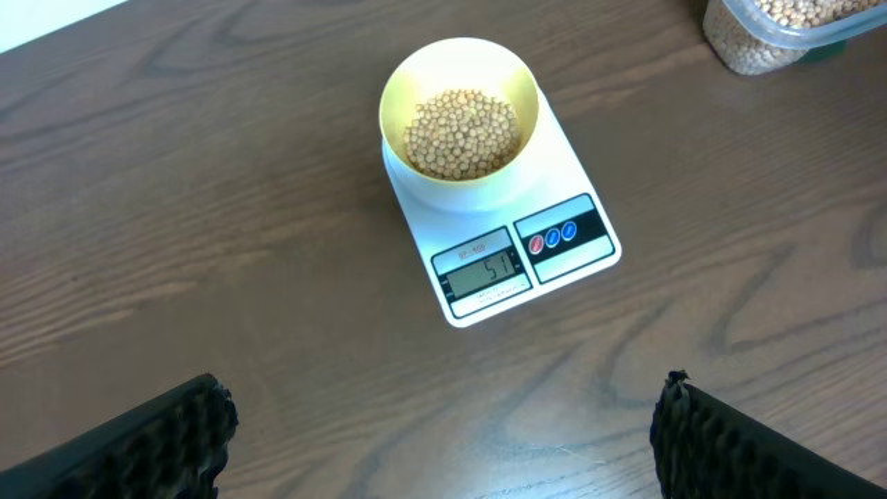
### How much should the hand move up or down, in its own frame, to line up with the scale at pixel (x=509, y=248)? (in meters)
down 0.087

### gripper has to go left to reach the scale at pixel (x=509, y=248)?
No.

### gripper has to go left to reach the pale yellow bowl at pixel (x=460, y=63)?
No.

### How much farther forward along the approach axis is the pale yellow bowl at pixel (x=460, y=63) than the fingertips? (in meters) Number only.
0.314

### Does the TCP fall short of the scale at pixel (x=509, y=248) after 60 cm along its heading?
No.

